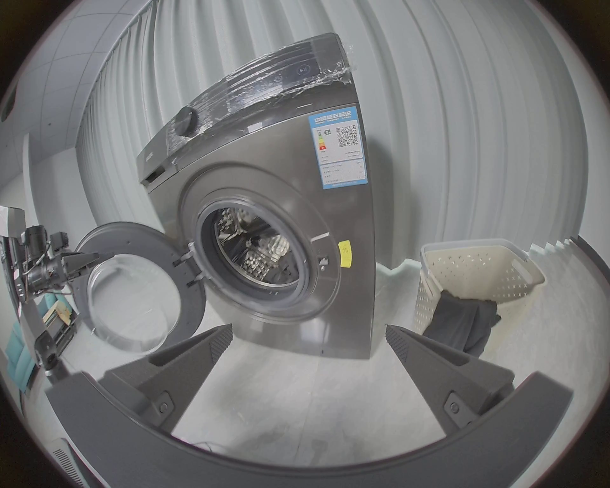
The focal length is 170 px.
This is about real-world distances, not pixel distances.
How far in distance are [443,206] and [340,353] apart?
80.6 cm

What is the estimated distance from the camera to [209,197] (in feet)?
1.065

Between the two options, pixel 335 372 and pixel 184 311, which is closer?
pixel 184 311

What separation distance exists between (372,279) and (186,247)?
0.515 m

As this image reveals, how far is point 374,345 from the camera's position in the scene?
1.813 ft

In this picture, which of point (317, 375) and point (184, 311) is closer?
point (184, 311)

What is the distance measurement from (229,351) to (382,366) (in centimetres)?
65.8

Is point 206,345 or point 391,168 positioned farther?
point 391,168

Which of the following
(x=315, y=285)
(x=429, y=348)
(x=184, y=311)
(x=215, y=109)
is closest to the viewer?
(x=429, y=348)

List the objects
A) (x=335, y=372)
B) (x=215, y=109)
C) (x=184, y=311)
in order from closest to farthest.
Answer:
(x=215, y=109) < (x=184, y=311) < (x=335, y=372)

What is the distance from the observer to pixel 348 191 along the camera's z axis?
0.239m

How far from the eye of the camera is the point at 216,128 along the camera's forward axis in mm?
225

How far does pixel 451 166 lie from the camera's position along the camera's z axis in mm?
579

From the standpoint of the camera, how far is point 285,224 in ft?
1.005

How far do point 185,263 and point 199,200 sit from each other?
200 millimetres

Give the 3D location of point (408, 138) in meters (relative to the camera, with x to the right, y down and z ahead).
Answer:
(0.473, -0.485, 0.604)

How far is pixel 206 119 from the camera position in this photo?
0.220 m

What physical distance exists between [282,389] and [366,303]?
46.8 centimetres

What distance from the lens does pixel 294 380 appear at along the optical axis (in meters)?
0.496

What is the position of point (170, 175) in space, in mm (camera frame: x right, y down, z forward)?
(-320, -161, 305)

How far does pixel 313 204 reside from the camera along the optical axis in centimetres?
26.6

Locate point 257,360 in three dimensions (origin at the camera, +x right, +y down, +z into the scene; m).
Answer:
(-0.203, 0.495, 0.589)

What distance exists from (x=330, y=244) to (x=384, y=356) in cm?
52.4
